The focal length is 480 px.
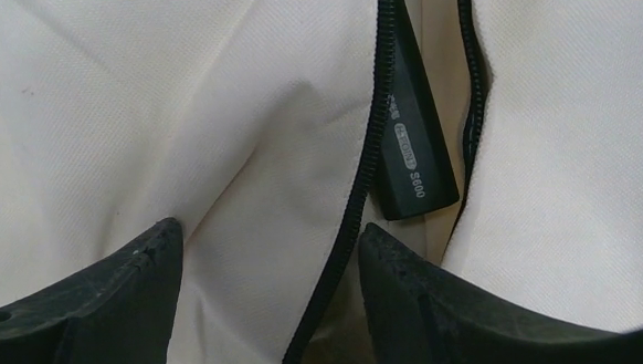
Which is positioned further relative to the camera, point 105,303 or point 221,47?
point 221,47

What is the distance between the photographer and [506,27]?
154 mm

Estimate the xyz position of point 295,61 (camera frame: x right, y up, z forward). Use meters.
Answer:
(-0.008, 0.034, 0.135)

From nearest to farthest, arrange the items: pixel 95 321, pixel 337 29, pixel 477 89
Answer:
1. pixel 95 321
2. pixel 337 29
3. pixel 477 89

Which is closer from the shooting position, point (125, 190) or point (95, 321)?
point (95, 321)

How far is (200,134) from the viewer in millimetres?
143

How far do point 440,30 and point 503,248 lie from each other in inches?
3.00

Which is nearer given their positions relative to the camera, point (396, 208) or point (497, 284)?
point (396, 208)

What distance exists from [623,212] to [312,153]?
10.7 cm

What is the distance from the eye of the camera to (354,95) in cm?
14.1

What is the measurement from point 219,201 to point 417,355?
0.082 meters

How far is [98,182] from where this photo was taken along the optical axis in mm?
148

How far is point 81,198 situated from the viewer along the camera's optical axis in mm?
149

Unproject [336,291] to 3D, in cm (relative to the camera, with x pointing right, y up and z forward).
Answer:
(0.4, -3.6, 15.9)

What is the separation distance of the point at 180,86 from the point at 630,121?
0.473 ft

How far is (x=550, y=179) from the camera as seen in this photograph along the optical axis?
0.552 ft

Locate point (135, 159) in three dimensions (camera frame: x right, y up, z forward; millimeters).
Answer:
(-59, 7, 147)

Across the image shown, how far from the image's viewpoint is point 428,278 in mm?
99

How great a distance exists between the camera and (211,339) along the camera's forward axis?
16.2 centimetres

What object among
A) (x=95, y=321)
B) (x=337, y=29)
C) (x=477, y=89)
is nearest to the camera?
(x=95, y=321)

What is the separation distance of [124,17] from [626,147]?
0.541 ft

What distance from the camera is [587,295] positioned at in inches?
6.75
